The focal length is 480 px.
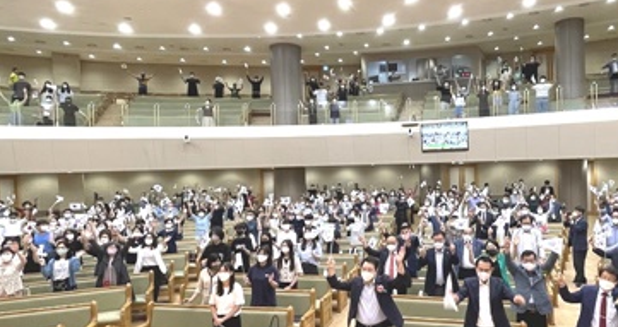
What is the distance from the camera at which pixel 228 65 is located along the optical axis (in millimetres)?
29980

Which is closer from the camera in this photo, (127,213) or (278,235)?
(278,235)

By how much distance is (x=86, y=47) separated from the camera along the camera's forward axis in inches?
981

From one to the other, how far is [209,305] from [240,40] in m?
17.2

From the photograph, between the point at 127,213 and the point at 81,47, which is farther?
the point at 81,47

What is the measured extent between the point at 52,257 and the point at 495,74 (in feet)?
71.8

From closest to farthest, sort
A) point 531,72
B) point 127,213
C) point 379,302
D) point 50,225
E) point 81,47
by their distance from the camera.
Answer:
point 379,302
point 50,225
point 127,213
point 531,72
point 81,47

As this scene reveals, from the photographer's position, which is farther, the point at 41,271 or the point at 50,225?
the point at 50,225

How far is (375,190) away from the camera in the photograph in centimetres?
2435

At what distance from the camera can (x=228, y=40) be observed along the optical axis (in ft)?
73.8

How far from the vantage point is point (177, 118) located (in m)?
21.3

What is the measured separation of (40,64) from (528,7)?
24.7m

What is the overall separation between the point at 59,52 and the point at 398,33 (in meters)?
17.2

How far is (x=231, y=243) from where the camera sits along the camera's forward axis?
10.1 meters

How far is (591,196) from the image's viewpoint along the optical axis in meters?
21.5

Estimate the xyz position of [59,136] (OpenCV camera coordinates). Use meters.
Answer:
(-9.24, -1.03, 20.10)

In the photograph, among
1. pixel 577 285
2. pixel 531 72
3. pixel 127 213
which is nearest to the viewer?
pixel 577 285

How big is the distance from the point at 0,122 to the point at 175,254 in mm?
11731

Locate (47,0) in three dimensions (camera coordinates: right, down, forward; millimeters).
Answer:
(-8446, -5373, 17607)

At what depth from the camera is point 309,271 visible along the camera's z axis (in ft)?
31.7

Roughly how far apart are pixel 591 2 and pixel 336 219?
1214cm

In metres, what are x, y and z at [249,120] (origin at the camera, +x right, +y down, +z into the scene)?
(-2.46, -1.86, 21.65)

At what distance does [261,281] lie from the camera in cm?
762
